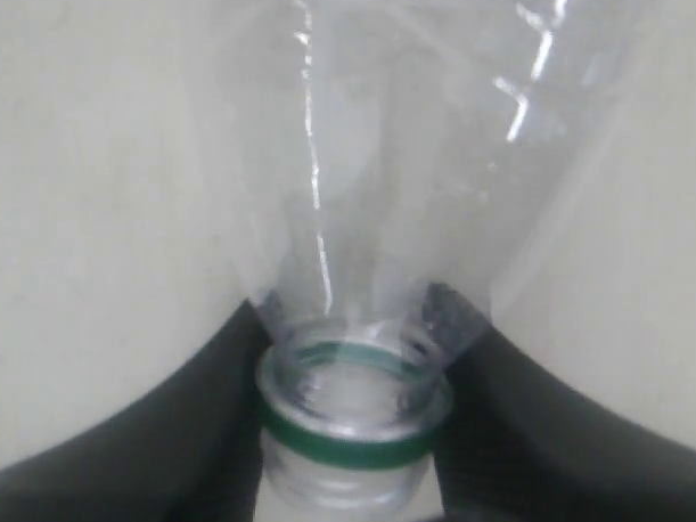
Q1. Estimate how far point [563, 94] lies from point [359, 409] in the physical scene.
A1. 7.9 centimeters.

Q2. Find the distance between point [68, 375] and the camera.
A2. 13.4 centimeters.

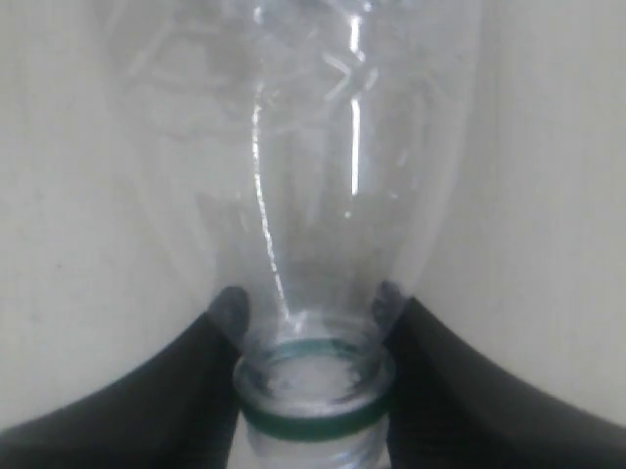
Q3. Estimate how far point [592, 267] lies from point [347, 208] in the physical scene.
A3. 6.4 centimeters.

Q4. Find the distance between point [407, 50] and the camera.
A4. 12.1 centimeters.

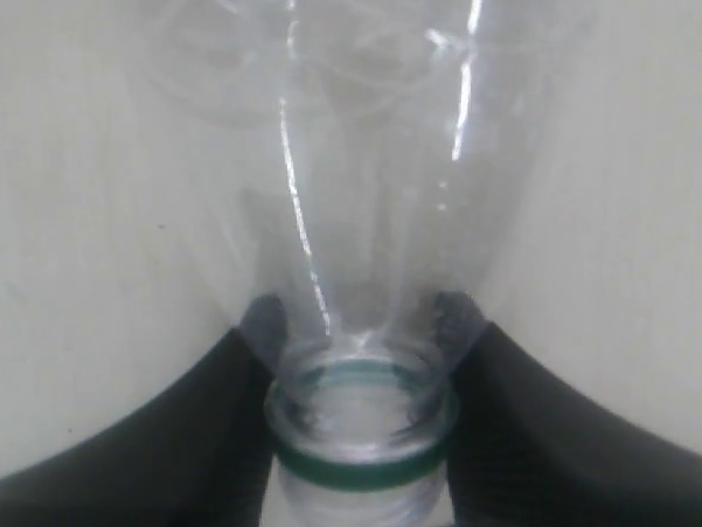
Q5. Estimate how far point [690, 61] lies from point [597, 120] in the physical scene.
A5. 2.0 centimeters.

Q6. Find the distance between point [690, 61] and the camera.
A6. 11.1 centimeters.

